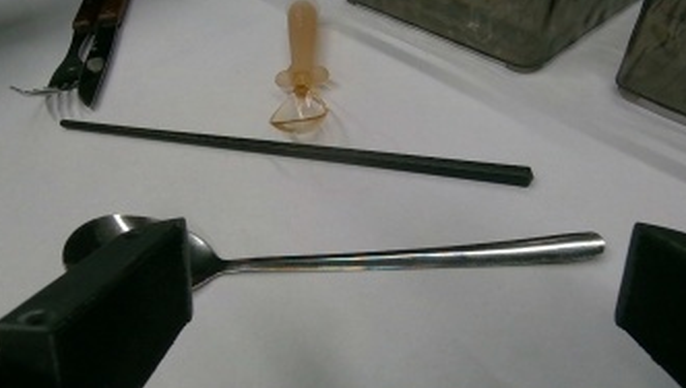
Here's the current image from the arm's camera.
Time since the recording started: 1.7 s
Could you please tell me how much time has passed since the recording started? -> 1.7 seconds have passed since the recording started.
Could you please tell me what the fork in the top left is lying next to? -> A knife
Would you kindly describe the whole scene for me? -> Several utensils lie on a white surface, including a shiny metal spoon, a dark chopstick, a fork and a knife, along with an amber-coloured item with a translucent end. Parts of two dark, see-through containers are visible at the top right. Two black gripper fingers reach in from the lower left and right.
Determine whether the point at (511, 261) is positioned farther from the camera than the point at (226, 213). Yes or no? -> no
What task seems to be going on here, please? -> Apparently picking up a spoon
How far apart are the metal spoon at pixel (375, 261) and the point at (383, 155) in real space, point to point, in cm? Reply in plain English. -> Looks like 5.3 cm.
